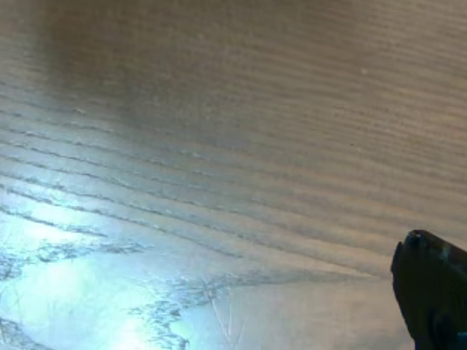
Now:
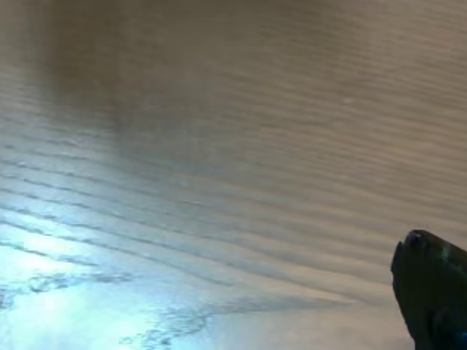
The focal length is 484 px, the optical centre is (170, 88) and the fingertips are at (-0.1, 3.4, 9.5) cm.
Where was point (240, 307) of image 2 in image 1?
[251, 279]
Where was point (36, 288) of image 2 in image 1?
[44, 258]
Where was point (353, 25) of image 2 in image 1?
out of view
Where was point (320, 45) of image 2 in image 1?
[337, 13]
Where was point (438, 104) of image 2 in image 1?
[457, 76]
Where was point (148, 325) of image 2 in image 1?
[158, 296]
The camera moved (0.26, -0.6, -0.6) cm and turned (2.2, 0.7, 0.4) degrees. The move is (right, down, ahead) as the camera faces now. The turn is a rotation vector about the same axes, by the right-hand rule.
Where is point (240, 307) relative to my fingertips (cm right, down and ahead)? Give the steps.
Same point in image 1: (251, 279)
Lens distortion: small
Without the rotation = (251, 279) rotated by (-2.2, -0.7, -0.4) degrees = (248, 300)
Parallax in x = 248 - 240 = 8 px, too small to triangulate
Depth by eye ≈ 23.2 cm
Right of the camera = (x - centre x) × depth / focal length = (240 - 170) × 23.2 / 484 = 3.4 cm
Down from the camera = (y - centre y) × depth / focal length = (307 - 88) × 23.2 / 484 = 10.5 cm
From the fingertips = (right, down, depth) - fingertips = (3.4, 10.5, 23.2) - (-0.1, 3.4, 9.5) = (3.5, 7.1, 13.7) cm
If I closed now, would that point be between the fingertips? no
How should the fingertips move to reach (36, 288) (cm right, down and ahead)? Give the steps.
Same point in image 1: (44, 258)
Lens distortion: small
Without the rotation = (44, 258) rotated by (-2.2, -0.7, -0.4) degrees = (37, 281)
Parallax in y = 281 - 288 = -7 px, too small to triangulate
Depth by eye ≈ 22.0 cm
Right of the camera = (x - centre x) × depth / focal length = (36 - 170) × 22.0 / 484 = -6.1 cm
Down from the camera = (y - centre y) × depth / focal length = (288 - 88) × 22.0 / 484 = 9.1 cm
From the fingertips = (right, down, depth) - fingertips = (-6.1, 9.1, 22.0) - (-0.1, 3.4, 9.5) = (-6.0, 5.7, 12.5) cm
If I closed now, would that point be between the fingertips? no
